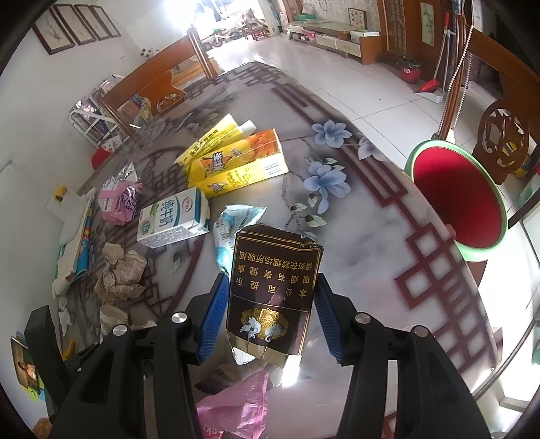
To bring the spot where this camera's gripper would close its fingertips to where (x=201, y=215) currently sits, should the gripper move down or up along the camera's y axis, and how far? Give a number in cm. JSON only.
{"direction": "up", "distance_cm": 5.1}

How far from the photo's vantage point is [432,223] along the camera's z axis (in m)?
0.178

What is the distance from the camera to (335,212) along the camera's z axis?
0.723 feet

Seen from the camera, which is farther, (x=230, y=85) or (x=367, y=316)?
(x=230, y=85)

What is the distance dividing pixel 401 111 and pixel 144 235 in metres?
1.777

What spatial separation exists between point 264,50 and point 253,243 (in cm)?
391.3

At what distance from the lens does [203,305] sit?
8.6 centimetres

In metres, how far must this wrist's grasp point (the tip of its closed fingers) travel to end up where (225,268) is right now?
0.089

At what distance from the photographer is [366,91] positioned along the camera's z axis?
1.391m

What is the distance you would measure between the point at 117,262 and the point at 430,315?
382 mm

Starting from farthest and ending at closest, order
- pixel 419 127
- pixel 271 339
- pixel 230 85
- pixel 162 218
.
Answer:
1. pixel 419 127
2. pixel 230 85
3. pixel 162 218
4. pixel 271 339

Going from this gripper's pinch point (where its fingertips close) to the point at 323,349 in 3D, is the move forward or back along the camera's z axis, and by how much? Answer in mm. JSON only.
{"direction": "forward", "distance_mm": 37}

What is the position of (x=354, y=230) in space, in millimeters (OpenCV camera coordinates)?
(88, 3, 205)

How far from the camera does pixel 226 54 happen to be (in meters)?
3.093

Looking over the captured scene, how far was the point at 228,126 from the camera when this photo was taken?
0.289m

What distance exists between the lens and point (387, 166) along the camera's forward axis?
0.223 m

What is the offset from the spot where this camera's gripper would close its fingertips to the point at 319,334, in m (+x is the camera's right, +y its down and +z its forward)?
(0.045, 0.064, 0.044)

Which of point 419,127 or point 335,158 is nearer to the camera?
point 335,158

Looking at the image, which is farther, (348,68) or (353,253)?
(348,68)

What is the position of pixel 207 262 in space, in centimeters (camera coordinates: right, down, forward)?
(-7.8, 4.3, 24.3)

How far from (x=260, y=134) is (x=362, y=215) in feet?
0.549

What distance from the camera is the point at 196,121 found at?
0.413 m

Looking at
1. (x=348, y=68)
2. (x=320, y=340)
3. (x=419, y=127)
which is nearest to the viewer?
(x=320, y=340)

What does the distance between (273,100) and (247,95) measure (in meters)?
0.087

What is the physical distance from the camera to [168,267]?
0.852 ft

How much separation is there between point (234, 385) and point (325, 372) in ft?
0.294

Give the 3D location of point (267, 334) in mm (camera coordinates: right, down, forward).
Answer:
(-1, 57, 101)
